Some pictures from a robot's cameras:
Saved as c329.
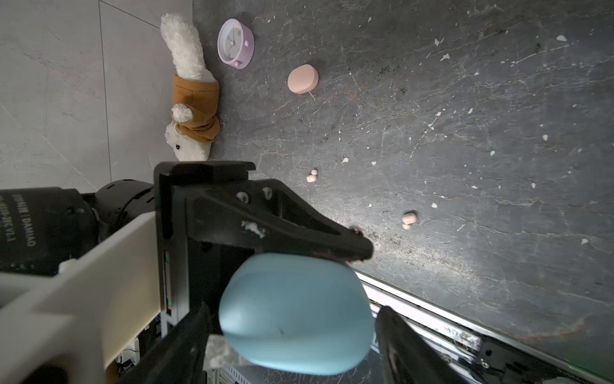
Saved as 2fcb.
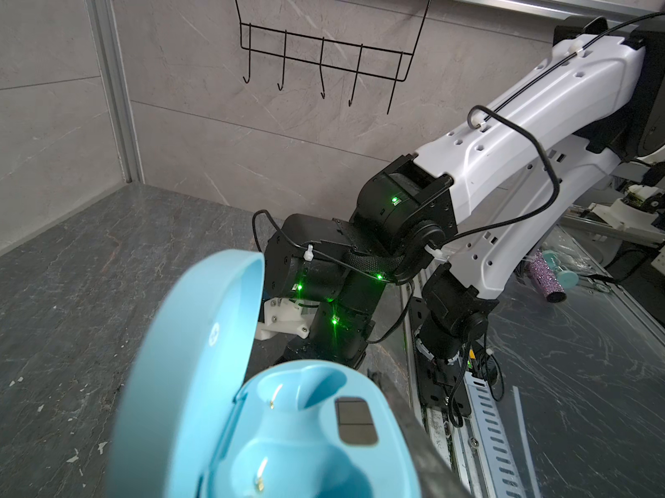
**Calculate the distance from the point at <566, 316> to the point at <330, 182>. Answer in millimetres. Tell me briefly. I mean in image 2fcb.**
About 583 mm, straight-line.

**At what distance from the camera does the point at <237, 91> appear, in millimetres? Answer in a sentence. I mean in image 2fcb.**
It's roughly 598 mm from the lens.

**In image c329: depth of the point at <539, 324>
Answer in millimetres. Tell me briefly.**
Roughly 294 mm from the viewpoint.

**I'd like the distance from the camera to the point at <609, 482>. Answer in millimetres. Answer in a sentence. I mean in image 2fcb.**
I'd say 393 mm.

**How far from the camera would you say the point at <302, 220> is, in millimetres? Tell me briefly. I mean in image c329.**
117 mm or so.

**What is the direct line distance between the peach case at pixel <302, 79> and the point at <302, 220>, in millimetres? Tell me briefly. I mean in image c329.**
Estimated: 359 mm.

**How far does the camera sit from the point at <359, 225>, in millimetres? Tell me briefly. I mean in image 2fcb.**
Somewhere near 281 mm.

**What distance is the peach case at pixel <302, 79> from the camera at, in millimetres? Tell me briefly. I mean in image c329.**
Roughly 405 mm.

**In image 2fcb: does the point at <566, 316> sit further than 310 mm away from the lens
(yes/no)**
Yes

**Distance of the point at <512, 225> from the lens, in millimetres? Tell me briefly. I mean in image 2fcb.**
Roughly 346 mm.

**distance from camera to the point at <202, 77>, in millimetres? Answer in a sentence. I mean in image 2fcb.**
The camera is 592 mm from the point at <202, 77>.

